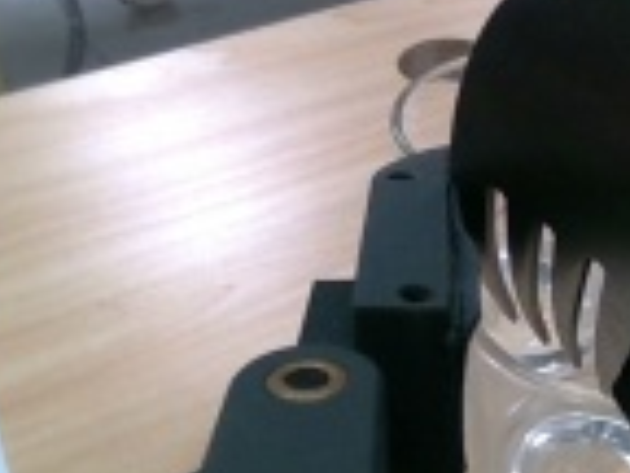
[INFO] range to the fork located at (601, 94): 8.6 cm
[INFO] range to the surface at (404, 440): 8.1 cm
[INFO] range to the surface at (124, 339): 33.8 cm
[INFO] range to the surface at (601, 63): 8.5 cm
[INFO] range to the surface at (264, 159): 41.3 cm
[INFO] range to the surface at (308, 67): 47.3 cm
